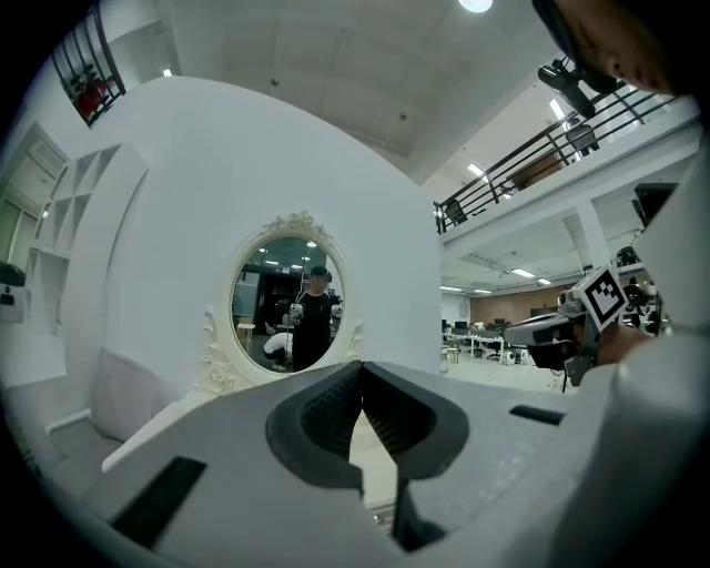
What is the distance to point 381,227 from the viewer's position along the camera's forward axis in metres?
0.846

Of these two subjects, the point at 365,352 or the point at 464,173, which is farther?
the point at 464,173

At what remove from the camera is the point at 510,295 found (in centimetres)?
452.0

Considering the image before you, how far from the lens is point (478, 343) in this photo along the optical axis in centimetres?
491.1

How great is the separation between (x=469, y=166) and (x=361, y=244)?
5.498m

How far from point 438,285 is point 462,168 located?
5185mm

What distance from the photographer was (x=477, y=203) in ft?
8.886

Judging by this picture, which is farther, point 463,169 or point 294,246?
point 463,169

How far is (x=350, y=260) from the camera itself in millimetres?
745

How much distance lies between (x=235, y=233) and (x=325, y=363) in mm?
626

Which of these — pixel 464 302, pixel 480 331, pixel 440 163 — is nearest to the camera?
pixel 440 163

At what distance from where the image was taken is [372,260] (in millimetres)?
791

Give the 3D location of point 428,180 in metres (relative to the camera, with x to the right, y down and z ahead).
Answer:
(2.168, -3.026, 4.390)

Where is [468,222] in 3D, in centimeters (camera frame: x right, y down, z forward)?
(196.1, -101.8, 253.6)

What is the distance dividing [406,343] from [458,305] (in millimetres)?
5718

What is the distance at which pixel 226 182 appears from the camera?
0.569 m

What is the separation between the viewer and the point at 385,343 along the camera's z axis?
2.453 ft

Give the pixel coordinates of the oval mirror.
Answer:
[292,292]
